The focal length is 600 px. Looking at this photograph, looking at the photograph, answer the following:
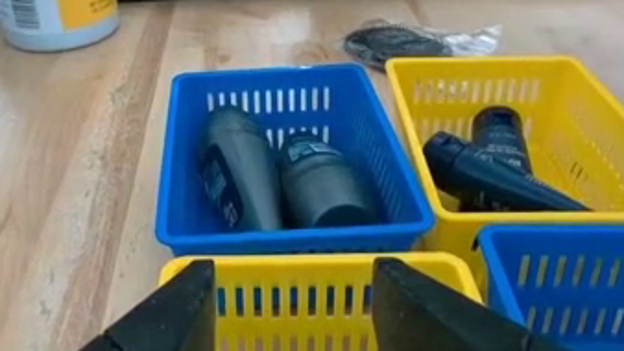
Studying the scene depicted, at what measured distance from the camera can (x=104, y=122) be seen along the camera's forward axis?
414 mm

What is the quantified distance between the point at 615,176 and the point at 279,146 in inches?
7.03

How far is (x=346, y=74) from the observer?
358 millimetres

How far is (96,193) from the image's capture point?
347mm

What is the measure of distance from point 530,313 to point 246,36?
1.215 ft

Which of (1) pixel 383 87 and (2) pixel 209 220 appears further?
(1) pixel 383 87

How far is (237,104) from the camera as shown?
1.178 feet

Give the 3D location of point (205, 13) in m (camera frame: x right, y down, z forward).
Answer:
(-0.107, -0.160, 0.587)

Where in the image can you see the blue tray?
(187,215)

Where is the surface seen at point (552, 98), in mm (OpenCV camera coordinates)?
(141, -45, 376)

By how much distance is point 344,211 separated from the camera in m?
0.271

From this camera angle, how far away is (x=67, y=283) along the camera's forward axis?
0.286 meters

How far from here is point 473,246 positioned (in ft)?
0.831

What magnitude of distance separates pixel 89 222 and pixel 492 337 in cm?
28.8

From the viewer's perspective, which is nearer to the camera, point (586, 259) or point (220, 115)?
point (586, 259)

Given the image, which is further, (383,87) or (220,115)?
(383,87)

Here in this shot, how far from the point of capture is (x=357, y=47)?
0.513 meters

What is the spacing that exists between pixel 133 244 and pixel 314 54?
262 mm
